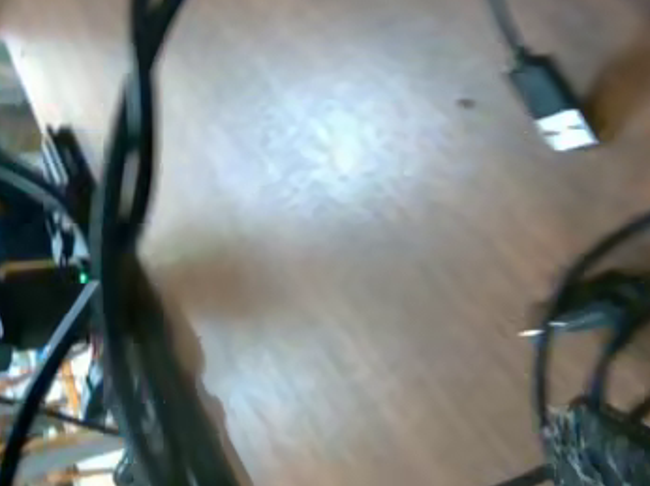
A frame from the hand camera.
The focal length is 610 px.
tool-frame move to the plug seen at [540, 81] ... right: 7.8 cm, up: 2.7 cm and forward: 11.0 cm
